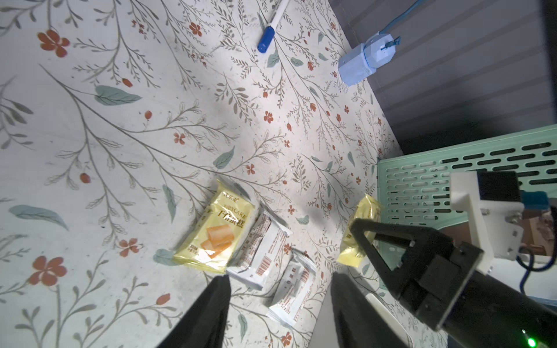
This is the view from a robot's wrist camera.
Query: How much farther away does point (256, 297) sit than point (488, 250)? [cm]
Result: It's 7.3 cm farther away.
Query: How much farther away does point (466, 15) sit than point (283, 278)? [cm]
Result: It's 11.3 cm farther away.
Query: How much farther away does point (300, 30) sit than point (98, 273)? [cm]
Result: It's 20.2 cm farther away.
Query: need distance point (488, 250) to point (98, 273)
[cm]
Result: I'd say 31.5 cm.
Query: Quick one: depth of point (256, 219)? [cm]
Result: Its depth is about 24.6 cm.
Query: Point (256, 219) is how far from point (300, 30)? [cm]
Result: Approximately 32.6 cm.
